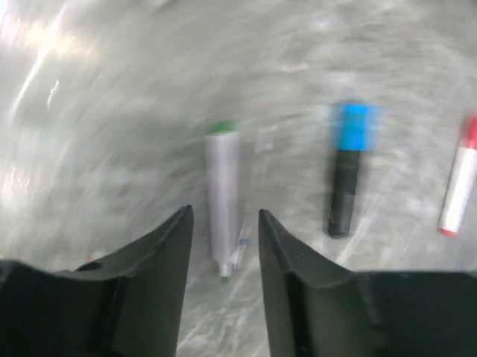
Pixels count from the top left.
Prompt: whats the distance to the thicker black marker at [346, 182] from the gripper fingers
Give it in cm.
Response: approx. 11.1 cm

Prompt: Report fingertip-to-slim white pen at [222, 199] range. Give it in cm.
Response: approx. 4.3 cm

